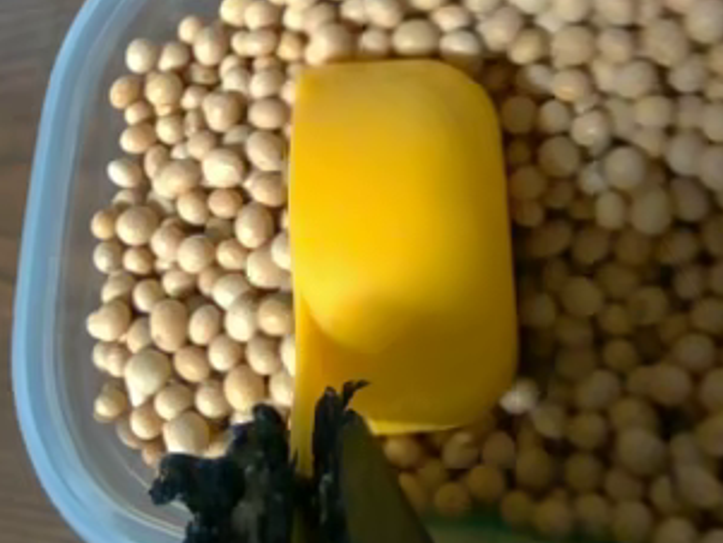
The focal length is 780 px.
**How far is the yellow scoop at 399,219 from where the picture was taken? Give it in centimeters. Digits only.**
10.9

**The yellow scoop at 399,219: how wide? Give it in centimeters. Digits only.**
3.1

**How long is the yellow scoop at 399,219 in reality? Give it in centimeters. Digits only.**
5.5

